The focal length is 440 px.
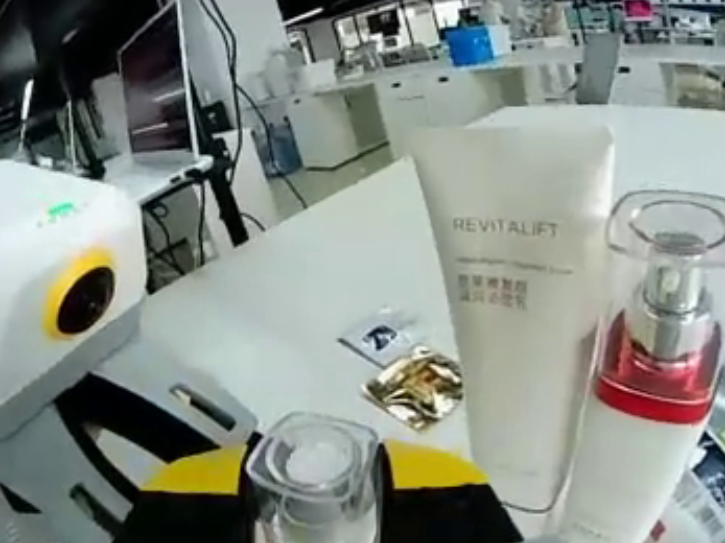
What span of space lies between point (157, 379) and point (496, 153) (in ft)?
0.43

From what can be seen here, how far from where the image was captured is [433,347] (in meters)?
0.33

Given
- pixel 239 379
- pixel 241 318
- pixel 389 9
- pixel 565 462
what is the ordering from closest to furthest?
pixel 565 462 < pixel 239 379 < pixel 241 318 < pixel 389 9

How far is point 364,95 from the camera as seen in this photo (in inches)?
139.23

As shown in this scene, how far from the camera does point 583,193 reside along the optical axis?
0.321ft

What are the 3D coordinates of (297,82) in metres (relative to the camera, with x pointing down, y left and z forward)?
(-1.653, 0.544, 3.575)

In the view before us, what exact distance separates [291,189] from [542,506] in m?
3.47

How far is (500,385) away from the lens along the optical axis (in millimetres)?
137

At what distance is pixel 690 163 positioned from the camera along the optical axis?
1.621ft

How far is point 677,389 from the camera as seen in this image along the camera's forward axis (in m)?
0.09

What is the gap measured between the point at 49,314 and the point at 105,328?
0.04m

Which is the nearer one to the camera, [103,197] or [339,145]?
[103,197]

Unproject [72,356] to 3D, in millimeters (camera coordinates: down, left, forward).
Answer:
(27, 86, 110)

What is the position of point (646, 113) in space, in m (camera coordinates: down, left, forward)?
(-0.327, -0.624, 0.765)

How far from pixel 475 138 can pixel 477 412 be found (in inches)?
3.75

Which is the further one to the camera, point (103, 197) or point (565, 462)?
point (565, 462)

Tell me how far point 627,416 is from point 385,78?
10.159 feet

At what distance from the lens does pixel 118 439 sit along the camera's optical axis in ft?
0.98

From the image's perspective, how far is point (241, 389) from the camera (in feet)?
1.09

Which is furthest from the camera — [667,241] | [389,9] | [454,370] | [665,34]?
[389,9]

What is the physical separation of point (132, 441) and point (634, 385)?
6.29 inches

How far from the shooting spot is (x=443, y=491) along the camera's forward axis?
81 mm

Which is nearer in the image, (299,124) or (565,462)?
(565,462)
